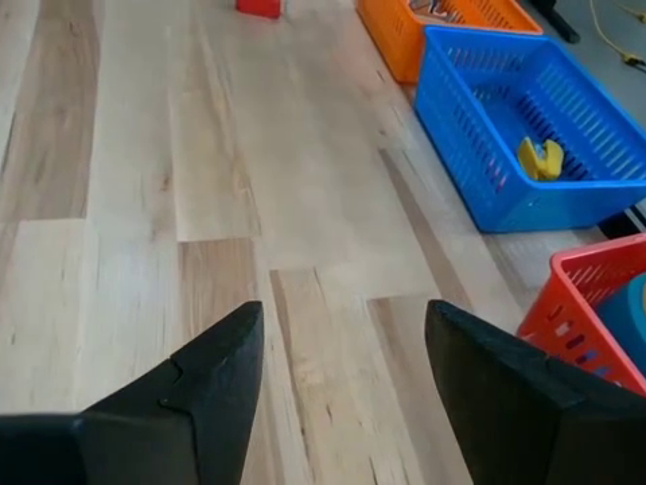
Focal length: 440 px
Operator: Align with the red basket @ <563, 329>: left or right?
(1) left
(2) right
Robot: (2) right
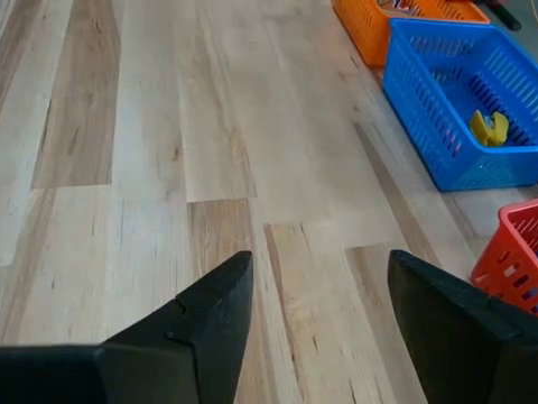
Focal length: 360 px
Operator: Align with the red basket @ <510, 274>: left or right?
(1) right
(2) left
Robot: (1) right
